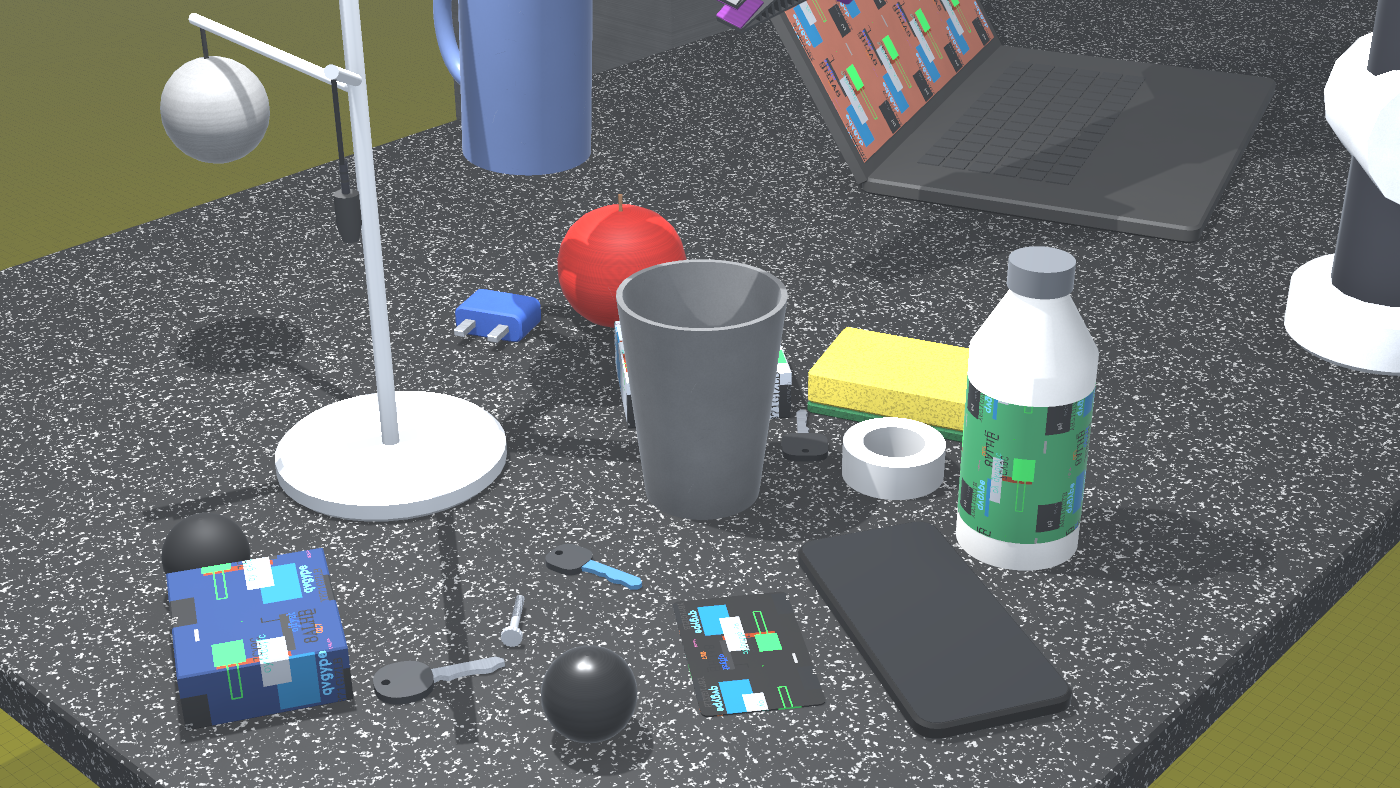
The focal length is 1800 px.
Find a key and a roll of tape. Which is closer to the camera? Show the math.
Key: pixel (422, 678), depth: about 78.0 cm
Roll of tape: pixel (893, 458), depth: about 91.6 cm
Compare the depths: 78.0 < 91.6
Closer: key
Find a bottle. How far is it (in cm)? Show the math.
Location: (1027, 419)
Opposite edges: (1011, 569), (1044, 247)
Size in pixels = sqrt((1044 - 1011)^2 + (569 - 247)^2) = 324 px
Actual size: about 15.5 cm
Distance from the camera = focal length * actual size / size in pixels = 1800 * 15.5 / 324 = 86.1 cm
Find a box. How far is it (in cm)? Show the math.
Location: (257, 638)
Opposite edges: (174, 652), (341, 624)
Size in pixels = sqrt((341 - 174)^2 + (652 - 624)^2) = 169 px
Actual size: about 6.9 cm
Distance from the camera = focal length * actual size / size in pixels = 1800 * 6.9 / 169 = 73.5 cm
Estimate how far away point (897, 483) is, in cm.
91.2
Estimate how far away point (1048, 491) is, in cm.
84.0
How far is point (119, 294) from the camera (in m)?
1.14
